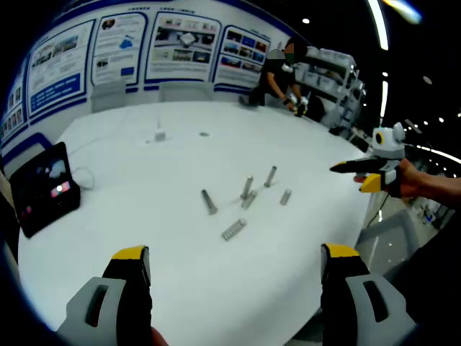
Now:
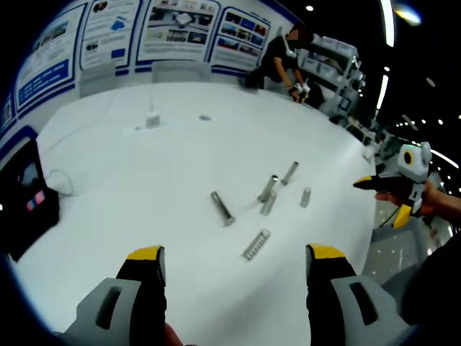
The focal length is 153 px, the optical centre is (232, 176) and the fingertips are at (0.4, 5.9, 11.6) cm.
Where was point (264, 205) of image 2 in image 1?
[245, 201]
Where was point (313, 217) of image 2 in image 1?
[292, 213]
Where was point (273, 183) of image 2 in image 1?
[250, 182]
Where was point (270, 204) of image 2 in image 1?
[250, 200]
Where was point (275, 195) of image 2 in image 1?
[256, 194]
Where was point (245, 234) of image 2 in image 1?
[225, 221]
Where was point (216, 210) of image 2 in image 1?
[203, 202]
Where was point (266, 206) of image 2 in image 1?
[246, 202]
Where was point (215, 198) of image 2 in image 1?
[204, 194]
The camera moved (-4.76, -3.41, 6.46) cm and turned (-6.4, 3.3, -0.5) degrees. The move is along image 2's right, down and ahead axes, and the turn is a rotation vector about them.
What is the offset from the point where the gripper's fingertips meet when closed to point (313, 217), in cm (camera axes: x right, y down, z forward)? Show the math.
In image 1: (292, 213)
Lens distortion: too large to triangulate
Depth ≈ 27.0 cm
Right of the camera ≈ 16.3 cm
Down from the camera ≈ 8.2 cm
From the fingertips = (right, down, depth) - fingertips = (16.3, 8.2, 27.0) - (0.4, 5.9, 11.6) = (15.9, 2.3, 15.4) cm
Between the fingers? no
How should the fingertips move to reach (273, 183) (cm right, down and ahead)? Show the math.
In image 1: (250, 182)
Lens distortion: small
With the camera's turn undone = (250, 182) rotated by (6.4, -3.3, 0.5) degrees = (241, 165)
Parallax in x = 241 - 273 = -32 px
Pixels from centre = 241 - 232 = 9 px
Depth = (focal length × move right - pixels from centre × move ahead) / parallax = (153 × (-4.76) - 9 × 6.46) / (-32) = (-728.28 - 58.14) / (-32) = -786.42 / (-32) = 24.6 cm
Right of the camera = (x - centre x) × depth / focal length = (273 - 232) × 24.6 / 153 = 6.6 cm
Down from the camera = (y - centre y) × depth / focal length = (183 - 176) × 24.6 / 153 = 1.1 cm
From the fingertips = (right, down, depth) - fingertips = (6.6, 1.1, 24.6) - (0.4, 5.9, 11.6) = (6.2, -4.8, 13.0) cm
Between the fingers? no
